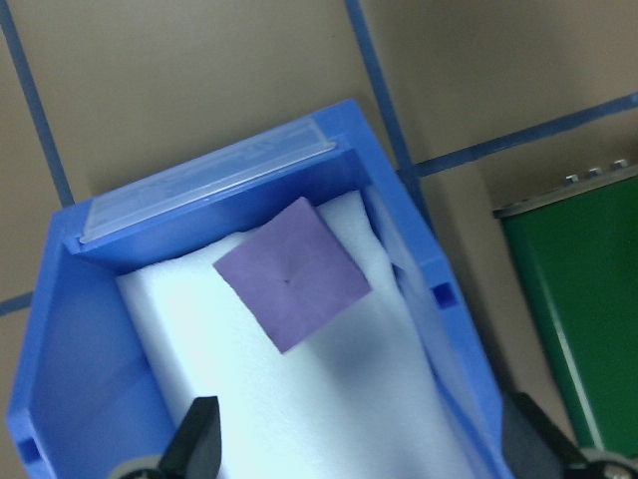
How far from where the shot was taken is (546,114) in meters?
0.319

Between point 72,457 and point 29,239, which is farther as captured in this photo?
point 29,239

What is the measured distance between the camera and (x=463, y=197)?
32.4 cm

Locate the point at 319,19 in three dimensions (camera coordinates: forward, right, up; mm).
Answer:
(321, -2, 153)

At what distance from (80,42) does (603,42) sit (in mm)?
366

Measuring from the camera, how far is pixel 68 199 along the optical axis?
33.4cm

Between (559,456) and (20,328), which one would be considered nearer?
(559,456)

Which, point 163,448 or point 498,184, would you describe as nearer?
point 163,448

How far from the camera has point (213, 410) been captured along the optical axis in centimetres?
13.3

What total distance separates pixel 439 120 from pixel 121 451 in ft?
0.929

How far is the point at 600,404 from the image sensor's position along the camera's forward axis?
10.11 inches

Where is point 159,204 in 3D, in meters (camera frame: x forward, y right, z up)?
(0.258, -0.091, 0.020)

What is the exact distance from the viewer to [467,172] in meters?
0.323

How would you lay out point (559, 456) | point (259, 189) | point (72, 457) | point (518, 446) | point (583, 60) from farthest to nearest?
point (583, 60) > point (259, 189) > point (72, 457) > point (518, 446) > point (559, 456)

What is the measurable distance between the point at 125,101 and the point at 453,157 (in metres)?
0.236

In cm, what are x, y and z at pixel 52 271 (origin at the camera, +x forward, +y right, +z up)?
(25.0, -14.7, -1.7)

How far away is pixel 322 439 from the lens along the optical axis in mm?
303

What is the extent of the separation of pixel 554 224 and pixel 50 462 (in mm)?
273

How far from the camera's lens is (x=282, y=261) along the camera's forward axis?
23.7cm

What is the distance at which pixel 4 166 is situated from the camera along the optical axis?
33.4 centimetres

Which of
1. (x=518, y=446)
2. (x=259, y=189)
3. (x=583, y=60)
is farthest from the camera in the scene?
(x=583, y=60)

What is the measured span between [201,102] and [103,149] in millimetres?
79

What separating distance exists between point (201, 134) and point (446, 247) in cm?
19.1
